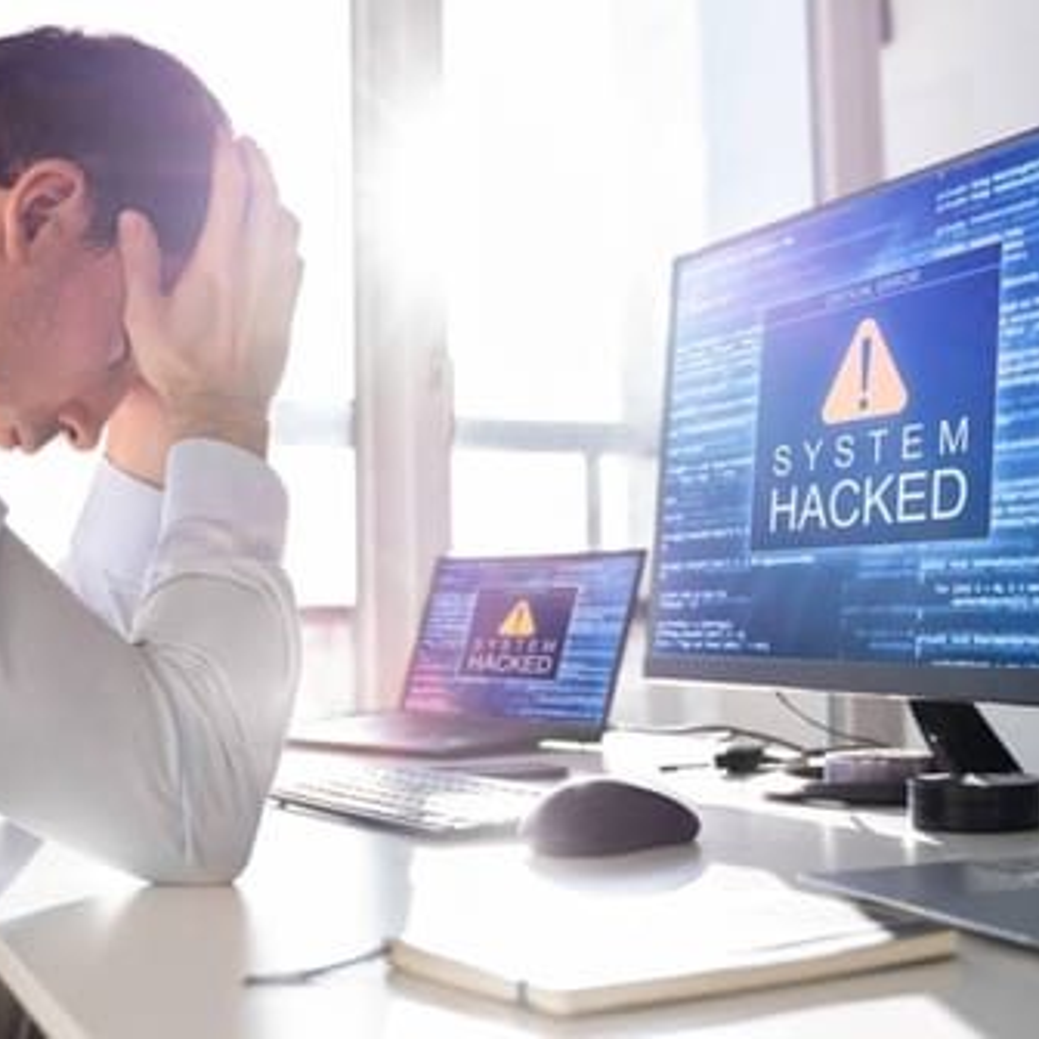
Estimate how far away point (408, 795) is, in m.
1.23
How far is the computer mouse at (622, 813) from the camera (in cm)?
97.6
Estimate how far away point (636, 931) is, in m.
0.67
